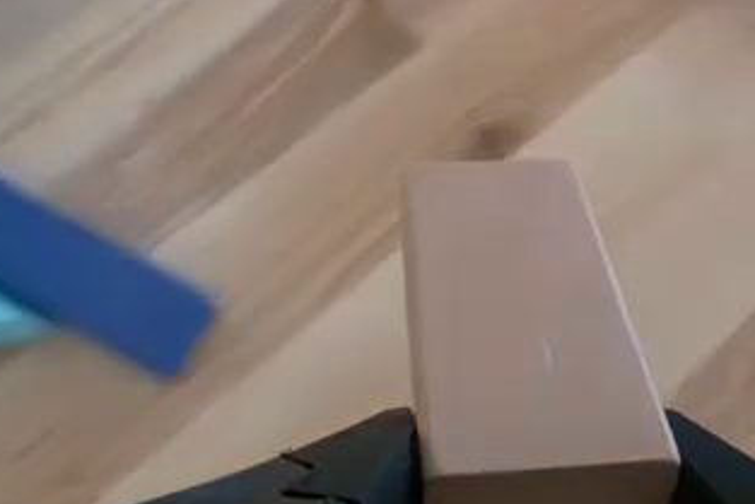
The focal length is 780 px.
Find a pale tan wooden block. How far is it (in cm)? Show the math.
Pixel: (534, 396)
Endpoints: (414, 384), (647, 368)
Span in pixels = sqrt((647 - 414)**2 + (384 - 368)**2) = 234 px
Real span ~ 2.9 cm
Distance from the camera = focal length * real span / span in pixels = 780 * 2.9 / 234 = 9.7 cm
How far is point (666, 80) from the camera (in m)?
0.26
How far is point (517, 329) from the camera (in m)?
0.10
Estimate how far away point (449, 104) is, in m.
0.24
